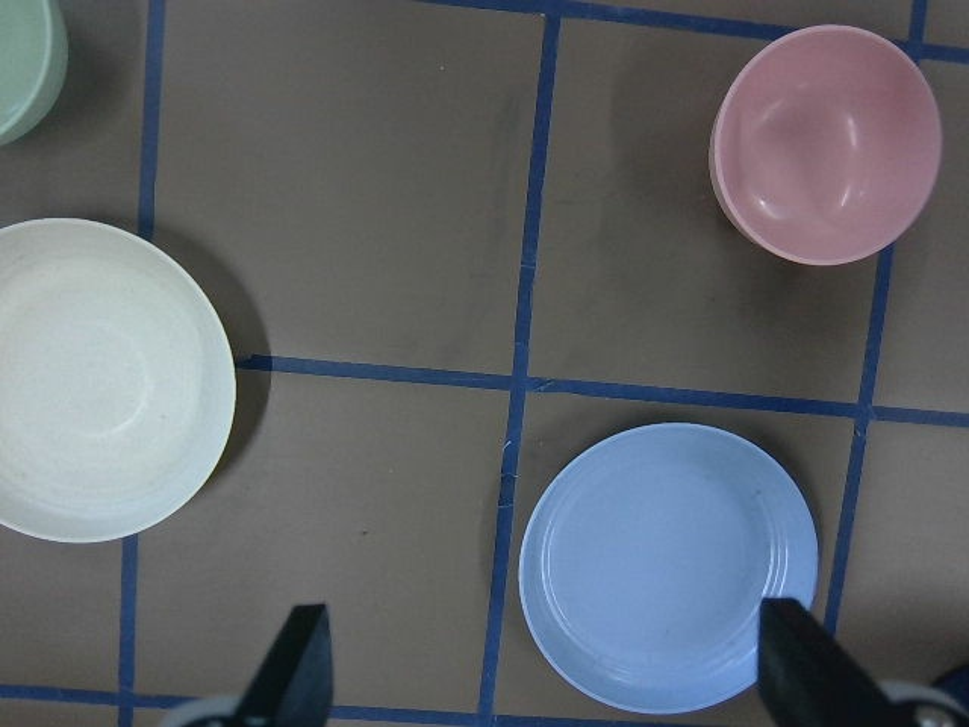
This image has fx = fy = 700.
Operator: Seen from my wrist camera, is the pale pink plate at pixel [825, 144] above or below my line, and how far? No need to be exact.
Robot: That's 16 centimetres up, gripper frame.
Operator: If I wanted my jaws lined up with the pale pink plate, how far would I slide sideways? No need to be exact.
Robot: 20 centimetres right, approximately.
Operator: how far forward along the approach axis is the pale pink plate relative to the finger tips
No need to be exact.
Robot: Approx. 31 centimetres.
